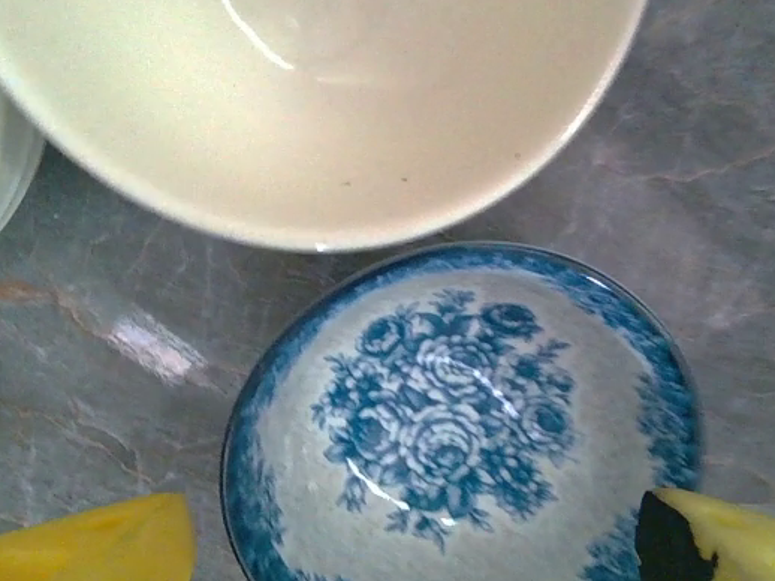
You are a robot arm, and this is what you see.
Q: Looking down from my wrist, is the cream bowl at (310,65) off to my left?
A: yep
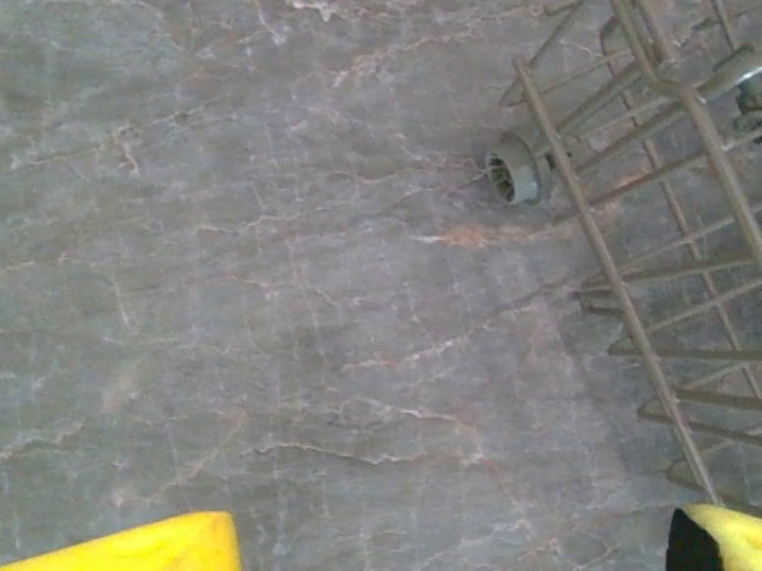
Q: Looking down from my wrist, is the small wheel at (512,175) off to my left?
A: nope
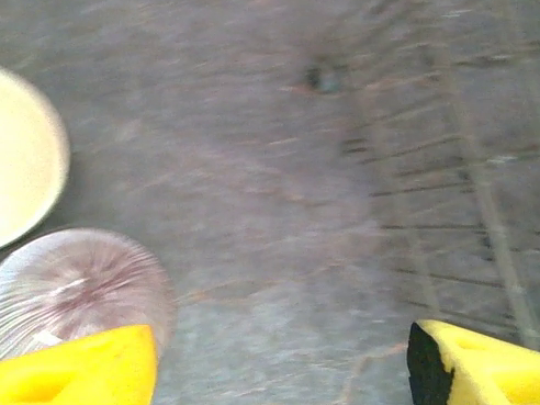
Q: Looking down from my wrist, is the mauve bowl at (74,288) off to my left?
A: yep
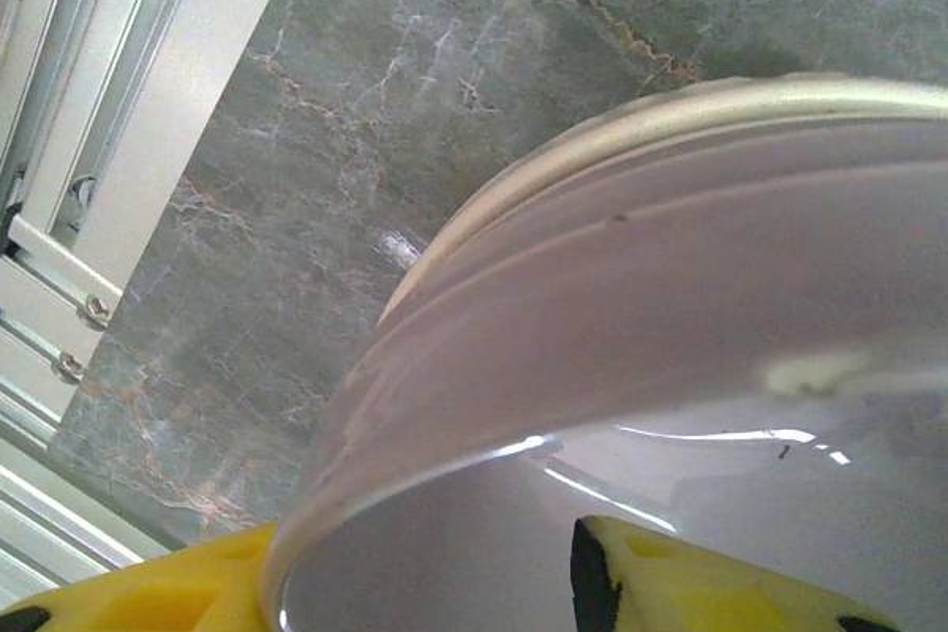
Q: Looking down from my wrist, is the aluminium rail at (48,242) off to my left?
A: yep
